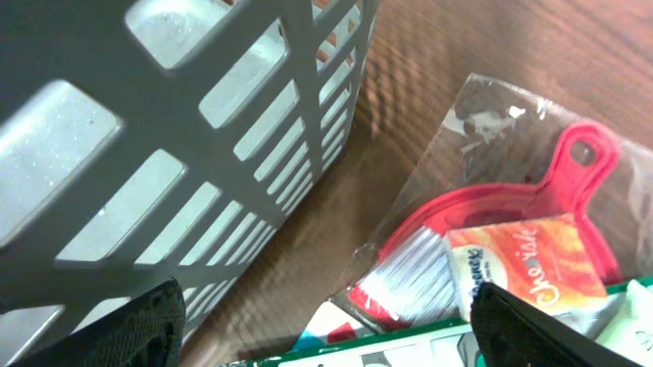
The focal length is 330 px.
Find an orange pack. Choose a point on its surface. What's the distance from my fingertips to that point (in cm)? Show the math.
Where the fingertips would meet: pixel (326, 301), depth ~ 9.5 cm
Orange pack: pixel (522, 255), depth ~ 19.3 cm
Forward = object depth - fingertip depth = 19.3 - 9.5 = 9.8 cm
Right of the fingertips ~ 11.5 cm
Down from the fingertips ~ 0.8 cm
Total distance = sqrt(forward**2 + right**2 + down**2) = sqrt(9.8**2 + 11.5**2 + 0.8**2) = 15.1 cm
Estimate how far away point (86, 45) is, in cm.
5.1
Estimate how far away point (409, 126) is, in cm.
28.6
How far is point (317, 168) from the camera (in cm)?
22.7
